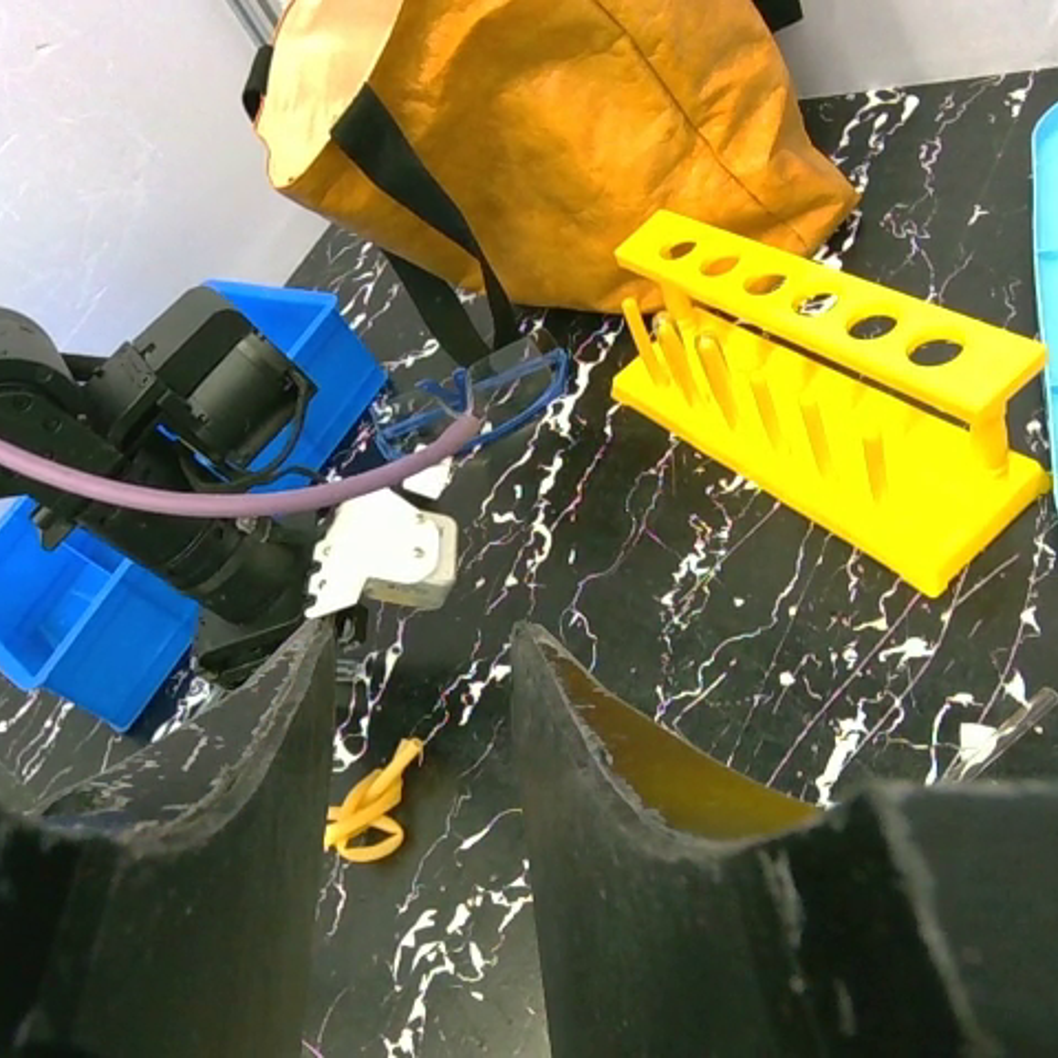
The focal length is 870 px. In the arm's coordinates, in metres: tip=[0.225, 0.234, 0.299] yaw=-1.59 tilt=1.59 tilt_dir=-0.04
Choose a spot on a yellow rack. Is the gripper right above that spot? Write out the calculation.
Yellow rack: pixel (840, 391)
Where the gripper would land: (791, 1005)
Error right in the picture ~ 0.109 m
Error up in the picture ~ 0.281 m
Picture right, in the arm's axes = (cos(yaw), sin(yaw)) = (cos(-1.59), sin(-1.59)) = (-0.019, -1.000)
Picture up, in the arm's axes = (-sin(yaw), cos(yaw)) = (1.000, -0.019)
Move = error right * picture right + error up * picture up = 0.109 * (-0.019, -1.000) + 0.281 * (1.000, -0.019) = (0.279, -0.114) m
Goal = tip + move = (0.225, 0.234) + (0.279, -0.114) = (0.504, 0.120) m
Length of the move = sqrt(0.279**2 + (-0.114)**2) = 0.301 m
Lined up (within 0.02 m)? 0.301 >= 0.02, so no
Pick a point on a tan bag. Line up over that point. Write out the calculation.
Tan bag: pixel (567, 120)
Where the gripper would land: (791, 1005)
Error right in the picture ~ 0.028 m, after correcting for the viewing angle (in raw pixels, the point is left of the landing spot)
Error up in the picture ~ 0.423 m
Picture right, in the arm's axes = (cos(yaw), sin(yaw)) = (cos(-1.59), sin(-1.59)) = (-0.019, -1.000)
Picture up, in the arm's axes = (-sin(yaw), cos(yaw)) = (1.000, -0.019)
Move = error right * picture right + error up * picture up = 0.028 * (-0.019, -1.000) + 0.423 * (1.000, -0.019) = (0.422, -0.036) m
Goal = tip + move = (0.225, 0.234) + (0.422, -0.036) = (0.647, 0.198) m
Length of the move = sqrt(0.422**2 + (-0.036)**2) = 0.424 m
Lined up to begin with (within 0.02 m)? 0.424 >= 0.02, so no
